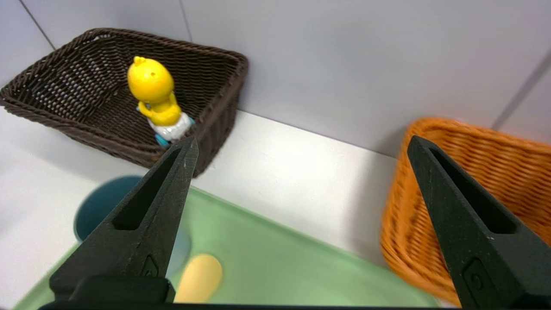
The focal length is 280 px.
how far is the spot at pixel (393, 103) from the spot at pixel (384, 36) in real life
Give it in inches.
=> 3.3
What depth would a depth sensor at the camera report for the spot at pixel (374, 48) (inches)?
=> 11.8
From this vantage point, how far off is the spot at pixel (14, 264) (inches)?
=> 12.1
